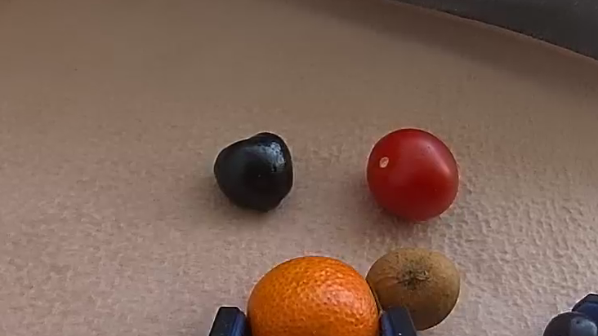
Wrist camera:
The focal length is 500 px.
<question>Which way should the camera pan to bring the small brown fruit seen at 416,286 to the centre of the view, right or left?</question>
<answer>right</answer>
<question>If the robot exchanged the positions of the dark plum and the small brown fruit seen at 416,286, would the small brown fruit seen at 416,286 appear on the right or left of the dark plum?</question>
<answer>left</answer>
<question>If only the left half of the picture were kept, would the red tomato seen at 412,172 be cropped out?</question>
<answer>yes</answer>
<question>Suppose the red tomato seen at 412,172 stays put and the dark plum is blown away from it. Would the dark plum drift to the right in the photo?</question>
<answer>no</answer>
